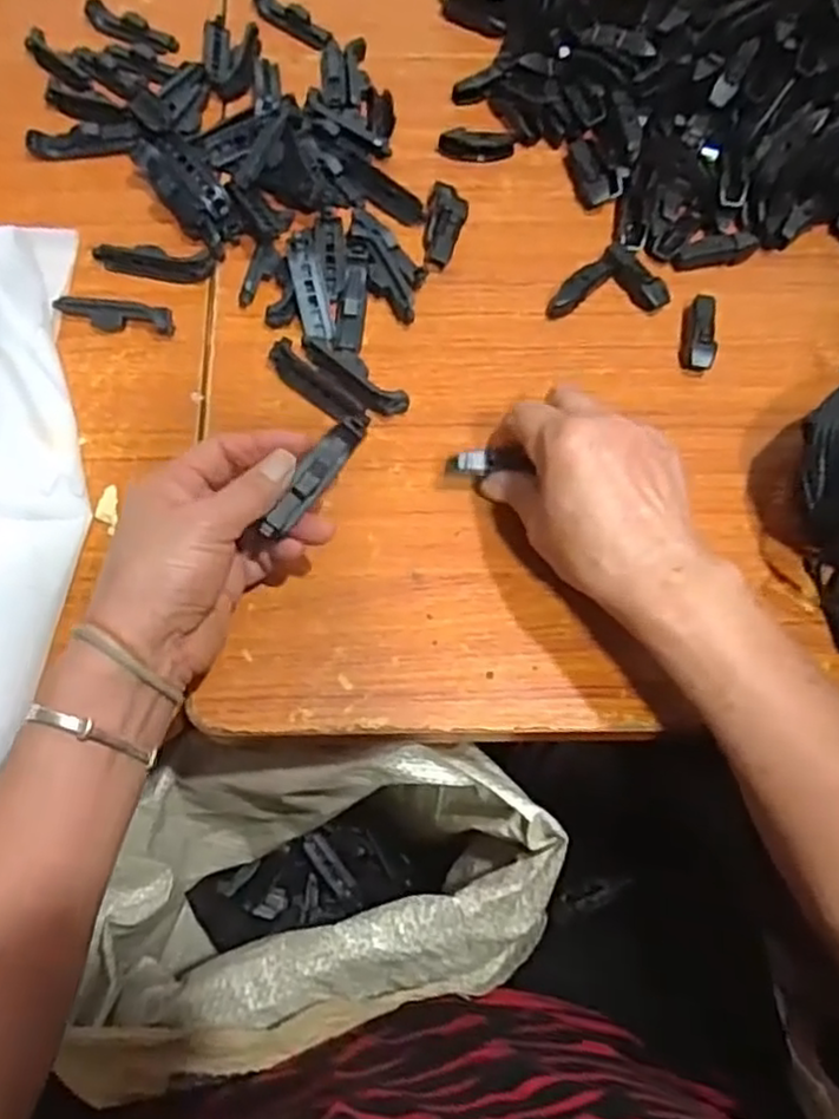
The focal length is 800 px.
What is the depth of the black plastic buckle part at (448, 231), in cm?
52.6
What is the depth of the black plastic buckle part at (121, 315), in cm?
49.6
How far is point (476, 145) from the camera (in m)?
0.553
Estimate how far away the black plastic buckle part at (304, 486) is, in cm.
40.0
